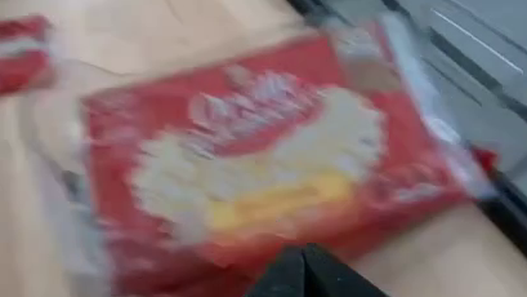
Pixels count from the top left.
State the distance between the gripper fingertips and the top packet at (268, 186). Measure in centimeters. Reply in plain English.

Estimated at 7.6 cm.

